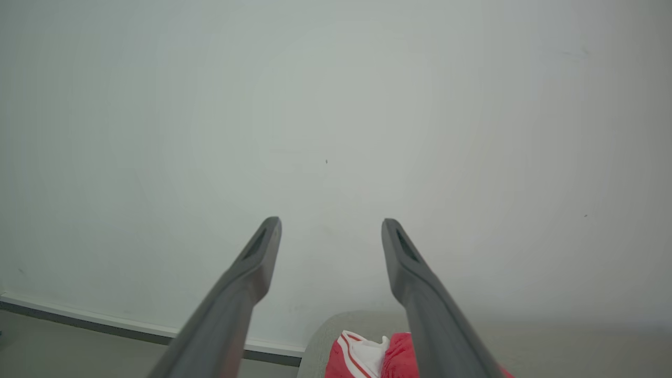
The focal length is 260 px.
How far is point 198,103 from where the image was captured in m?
0.440

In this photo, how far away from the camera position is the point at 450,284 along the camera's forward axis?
0.465 metres

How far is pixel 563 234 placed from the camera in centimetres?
42.2

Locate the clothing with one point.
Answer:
(368, 356)

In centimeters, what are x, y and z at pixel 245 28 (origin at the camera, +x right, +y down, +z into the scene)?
(-14.0, -28.8, 40.2)

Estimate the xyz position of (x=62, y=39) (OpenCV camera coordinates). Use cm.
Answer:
(-50.7, -31.8, 44.6)

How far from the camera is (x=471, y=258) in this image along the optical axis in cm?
44.8

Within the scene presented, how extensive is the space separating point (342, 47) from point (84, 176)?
0.564 meters

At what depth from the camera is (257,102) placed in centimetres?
42.7

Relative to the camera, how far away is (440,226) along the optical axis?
1.444ft

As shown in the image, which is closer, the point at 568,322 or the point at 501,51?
the point at 501,51

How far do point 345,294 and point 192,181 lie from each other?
365 millimetres

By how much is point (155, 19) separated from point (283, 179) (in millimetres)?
344

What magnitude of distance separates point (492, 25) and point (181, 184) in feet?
1.893

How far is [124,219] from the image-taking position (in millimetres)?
519

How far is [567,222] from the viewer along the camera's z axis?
16.43 inches

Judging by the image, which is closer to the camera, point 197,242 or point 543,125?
point 543,125
